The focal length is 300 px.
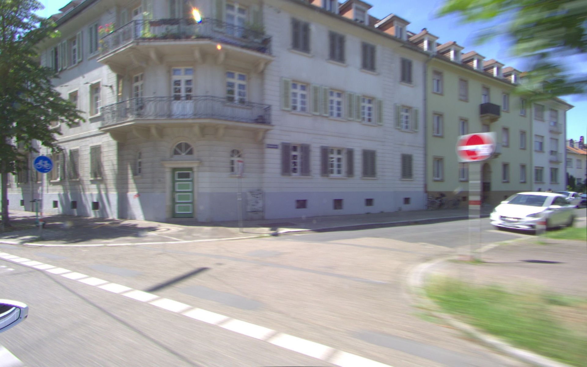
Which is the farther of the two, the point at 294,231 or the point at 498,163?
the point at 498,163

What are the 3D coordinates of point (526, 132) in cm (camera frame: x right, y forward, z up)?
(2378, 3067, 557)

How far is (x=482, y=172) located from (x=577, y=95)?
27.9 m

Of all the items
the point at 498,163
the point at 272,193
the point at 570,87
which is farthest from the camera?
the point at 498,163

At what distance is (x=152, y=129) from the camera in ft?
45.2

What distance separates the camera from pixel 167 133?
46.6 ft

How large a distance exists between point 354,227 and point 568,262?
778 cm

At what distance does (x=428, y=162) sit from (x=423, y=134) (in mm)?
2039

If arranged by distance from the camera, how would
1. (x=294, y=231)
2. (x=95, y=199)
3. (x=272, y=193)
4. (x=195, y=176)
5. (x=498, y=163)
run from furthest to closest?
(x=498, y=163), (x=95, y=199), (x=272, y=193), (x=195, y=176), (x=294, y=231)

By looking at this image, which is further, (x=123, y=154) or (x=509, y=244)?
(x=123, y=154)

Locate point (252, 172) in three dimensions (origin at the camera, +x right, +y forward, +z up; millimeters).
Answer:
(-2124, 15195, 793)

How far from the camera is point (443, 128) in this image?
2355 centimetres

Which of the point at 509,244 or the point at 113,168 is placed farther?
the point at 113,168

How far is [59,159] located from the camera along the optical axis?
19972mm

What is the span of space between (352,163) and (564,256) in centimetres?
1197

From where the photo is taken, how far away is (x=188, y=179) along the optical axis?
567 inches

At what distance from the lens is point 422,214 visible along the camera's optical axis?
1922 cm

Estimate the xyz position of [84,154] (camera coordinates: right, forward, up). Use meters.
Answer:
(-12.11, 17.40, 1.90)

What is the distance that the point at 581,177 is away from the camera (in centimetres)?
4924

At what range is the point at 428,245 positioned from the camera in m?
9.01

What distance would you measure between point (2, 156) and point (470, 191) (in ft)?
97.9

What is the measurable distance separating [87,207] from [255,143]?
1048 cm

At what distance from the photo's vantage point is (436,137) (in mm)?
23035
